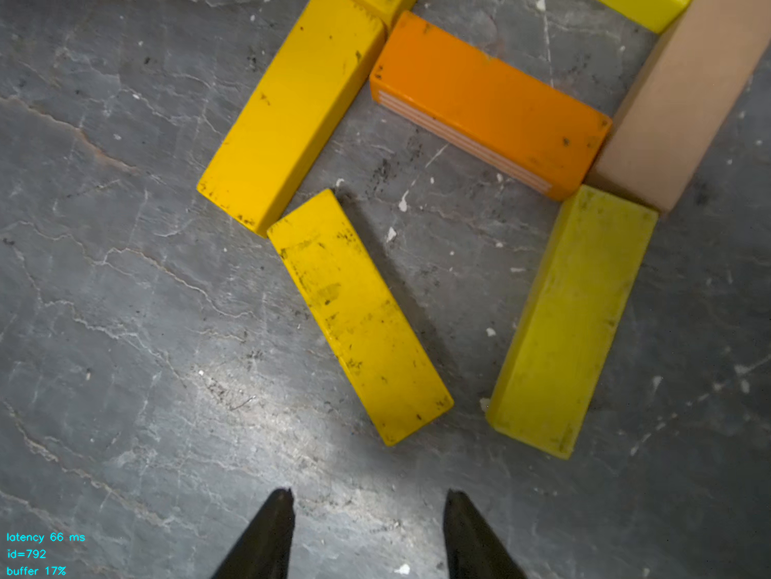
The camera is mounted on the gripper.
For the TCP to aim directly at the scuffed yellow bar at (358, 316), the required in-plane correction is 0.3 inches to the left and 1.1 inches up.
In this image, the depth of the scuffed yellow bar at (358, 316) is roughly 5.1 inches.
